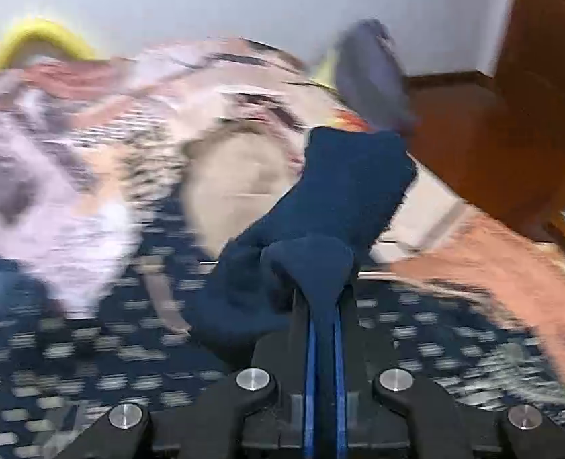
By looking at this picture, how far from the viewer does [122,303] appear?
0.299 metres

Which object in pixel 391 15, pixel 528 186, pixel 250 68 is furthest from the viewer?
pixel 391 15

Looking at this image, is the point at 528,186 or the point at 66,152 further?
the point at 528,186

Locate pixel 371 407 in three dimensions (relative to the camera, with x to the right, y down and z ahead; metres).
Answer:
(0.017, 0.036, 0.077)

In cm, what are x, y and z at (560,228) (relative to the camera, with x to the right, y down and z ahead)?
(88.4, 1.2, 110.4)

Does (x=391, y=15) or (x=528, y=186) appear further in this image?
(x=391, y=15)

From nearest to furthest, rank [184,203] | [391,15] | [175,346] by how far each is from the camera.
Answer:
[175,346] → [184,203] → [391,15]

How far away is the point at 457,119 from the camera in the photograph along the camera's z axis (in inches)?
66.47

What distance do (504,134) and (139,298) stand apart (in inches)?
71.09

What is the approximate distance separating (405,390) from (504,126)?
6.487ft

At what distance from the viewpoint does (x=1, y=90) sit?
0.514m

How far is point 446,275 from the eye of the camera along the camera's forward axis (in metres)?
0.404

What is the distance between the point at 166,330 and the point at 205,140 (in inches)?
11.11

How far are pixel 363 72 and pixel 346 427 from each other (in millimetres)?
1507

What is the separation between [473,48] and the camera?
1.868 meters

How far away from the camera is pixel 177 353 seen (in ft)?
0.956

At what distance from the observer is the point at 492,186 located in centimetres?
136.0

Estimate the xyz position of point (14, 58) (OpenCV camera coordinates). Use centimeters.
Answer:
(-90.4, -53.1, 106.5)

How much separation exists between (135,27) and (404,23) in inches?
45.05

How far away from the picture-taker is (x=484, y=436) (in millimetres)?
66

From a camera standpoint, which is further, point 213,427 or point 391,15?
point 391,15

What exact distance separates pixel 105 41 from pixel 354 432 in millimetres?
1448

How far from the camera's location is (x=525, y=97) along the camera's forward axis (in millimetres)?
1734
